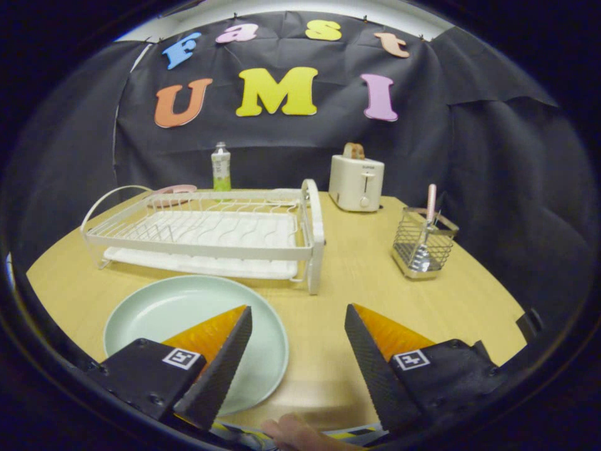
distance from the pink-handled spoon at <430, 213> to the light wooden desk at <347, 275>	18.2 centimetres
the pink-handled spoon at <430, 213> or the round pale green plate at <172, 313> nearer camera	the round pale green plate
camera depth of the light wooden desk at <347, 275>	29.5 centimetres
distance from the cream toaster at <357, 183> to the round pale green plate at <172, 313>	53.7 centimetres
